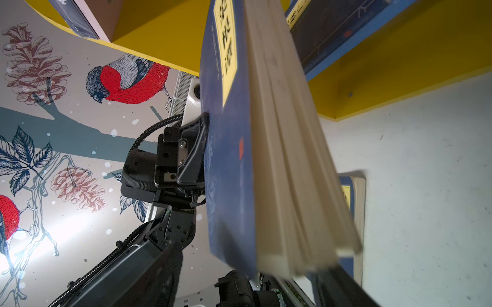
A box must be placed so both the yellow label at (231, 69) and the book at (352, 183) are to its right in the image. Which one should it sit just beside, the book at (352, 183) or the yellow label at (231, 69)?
the yellow label

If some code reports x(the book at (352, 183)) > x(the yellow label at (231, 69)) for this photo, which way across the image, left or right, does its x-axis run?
right

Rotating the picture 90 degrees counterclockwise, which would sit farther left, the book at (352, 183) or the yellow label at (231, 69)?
the yellow label

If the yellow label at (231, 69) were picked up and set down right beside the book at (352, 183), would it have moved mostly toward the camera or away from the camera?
away from the camera

